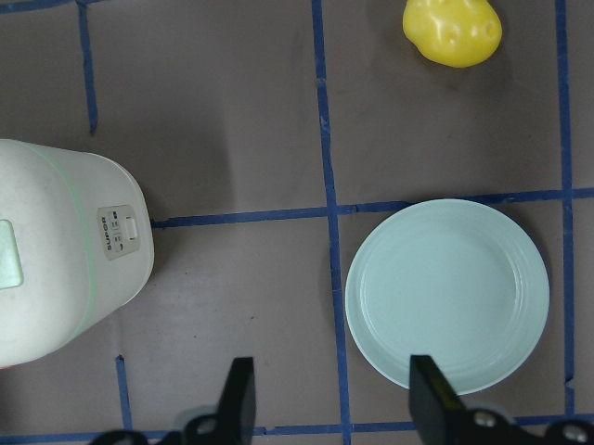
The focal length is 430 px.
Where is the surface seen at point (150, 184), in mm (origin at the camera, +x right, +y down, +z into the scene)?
(-159, -41, 465)

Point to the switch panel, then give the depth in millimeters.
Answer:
(122, 234), 371 millimeters

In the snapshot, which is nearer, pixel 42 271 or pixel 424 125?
pixel 42 271

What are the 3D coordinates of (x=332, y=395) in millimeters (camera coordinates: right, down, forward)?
(37, 190, 474)

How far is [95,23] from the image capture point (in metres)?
0.453

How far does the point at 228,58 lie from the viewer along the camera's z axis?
0.448 metres

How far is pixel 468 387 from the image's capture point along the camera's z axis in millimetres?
448

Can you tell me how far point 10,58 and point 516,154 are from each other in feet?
1.783

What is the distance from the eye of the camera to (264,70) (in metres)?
0.447

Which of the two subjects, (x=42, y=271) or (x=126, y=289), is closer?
(x=42, y=271)

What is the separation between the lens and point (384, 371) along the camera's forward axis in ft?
1.481

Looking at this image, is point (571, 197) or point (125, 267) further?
point (571, 197)

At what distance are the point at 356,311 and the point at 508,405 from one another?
0.196m

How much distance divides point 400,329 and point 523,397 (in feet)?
0.503

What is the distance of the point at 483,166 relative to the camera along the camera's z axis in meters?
0.442

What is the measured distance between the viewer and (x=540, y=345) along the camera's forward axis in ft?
1.493

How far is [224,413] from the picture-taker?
0.118m

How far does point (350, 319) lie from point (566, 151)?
27.8 cm
